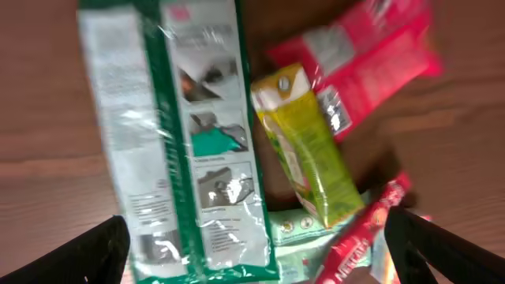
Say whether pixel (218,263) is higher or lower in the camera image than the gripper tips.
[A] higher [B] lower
[B] lower

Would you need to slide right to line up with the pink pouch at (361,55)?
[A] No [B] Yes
[B] Yes

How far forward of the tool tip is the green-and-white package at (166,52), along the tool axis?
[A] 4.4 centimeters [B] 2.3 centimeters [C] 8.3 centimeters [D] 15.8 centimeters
[D] 15.8 centimeters

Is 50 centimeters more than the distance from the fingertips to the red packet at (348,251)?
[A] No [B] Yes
[B] Yes

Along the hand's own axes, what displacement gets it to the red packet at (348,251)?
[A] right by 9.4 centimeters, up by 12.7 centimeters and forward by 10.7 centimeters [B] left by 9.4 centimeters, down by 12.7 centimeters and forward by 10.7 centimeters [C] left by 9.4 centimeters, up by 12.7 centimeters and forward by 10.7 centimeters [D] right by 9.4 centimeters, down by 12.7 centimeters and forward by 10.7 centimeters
[D] right by 9.4 centimeters, down by 12.7 centimeters and forward by 10.7 centimeters

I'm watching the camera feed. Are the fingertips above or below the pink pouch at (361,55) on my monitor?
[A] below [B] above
[A] below

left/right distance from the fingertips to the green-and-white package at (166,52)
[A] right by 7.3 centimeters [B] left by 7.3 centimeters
[B] left by 7.3 centimeters

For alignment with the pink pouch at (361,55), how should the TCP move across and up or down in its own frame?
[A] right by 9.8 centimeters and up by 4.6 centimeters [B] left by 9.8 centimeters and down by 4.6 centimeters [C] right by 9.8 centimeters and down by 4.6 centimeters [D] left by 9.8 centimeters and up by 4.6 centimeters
[A] right by 9.8 centimeters and up by 4.6 centimeters

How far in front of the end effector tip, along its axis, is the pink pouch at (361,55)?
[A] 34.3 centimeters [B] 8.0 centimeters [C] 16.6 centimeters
[C] 16.6 centimeters

